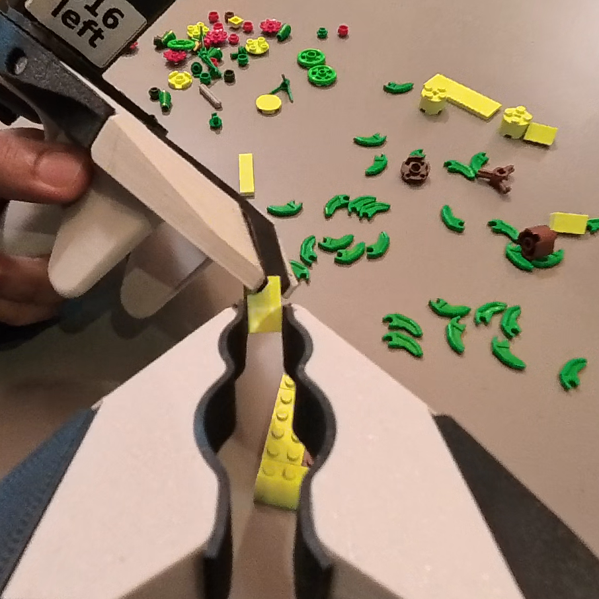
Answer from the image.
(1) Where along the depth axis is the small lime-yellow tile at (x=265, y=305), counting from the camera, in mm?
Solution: 154 mm
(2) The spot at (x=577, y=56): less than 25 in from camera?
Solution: yes
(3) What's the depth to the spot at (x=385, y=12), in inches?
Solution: 16.8 in
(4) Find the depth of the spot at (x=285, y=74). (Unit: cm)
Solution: 37.6 cm
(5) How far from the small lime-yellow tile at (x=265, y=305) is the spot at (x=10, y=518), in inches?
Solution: 3.7 in
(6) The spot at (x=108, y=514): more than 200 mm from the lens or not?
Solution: no
